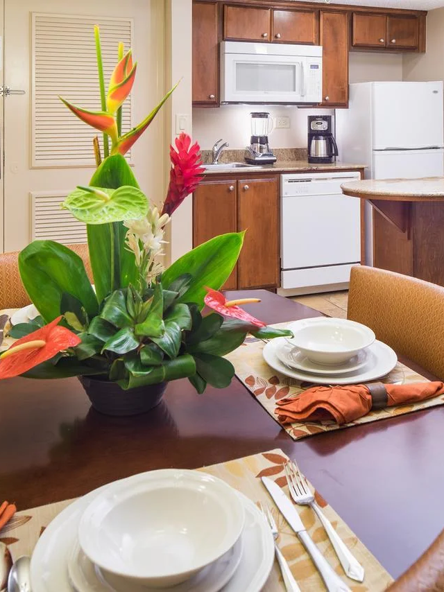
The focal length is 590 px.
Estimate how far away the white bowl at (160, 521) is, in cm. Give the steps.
Edge pixels: (77, 526), (243, 525)
True size ≈ 17.0 cm
Size in pixels = √((243 - 77)² + (526 - 525)²) = 166 px
Depth = focal length · true size / size in pixels = 590 · 17.0 / 166 = 60.4 cm
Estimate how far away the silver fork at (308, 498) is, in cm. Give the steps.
Edge pixels: (285, 464), (363, 582)
True size ≈ 15.6 cm
Size in pixels = √((363 - 285)² + (582 - 464)²) = 141 px
Depth = focal length · true size / size in pixels = 590 · 15.6 / 141 = 65.3 cm
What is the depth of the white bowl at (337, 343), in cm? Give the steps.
Edge pixels: (288, 340), (375, 340)
True size ≈ 16.7 cm
Size in pixels = 375 - 288 = 87 px
Depth = focal length · true size / size in pixels = 590 · 16.7 / 87 = 113.3 cm
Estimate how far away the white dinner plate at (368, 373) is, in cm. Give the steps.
Edge pixels: (264, 361), (397, 363)
True size ≈ 23.1 cm
Size in pixels = √((397 - 264)² + (363 - 361)²) = 133 px
Depth = focal length · true size / size in pixels = 590 · 23.1 / 133 = 102.5 cm
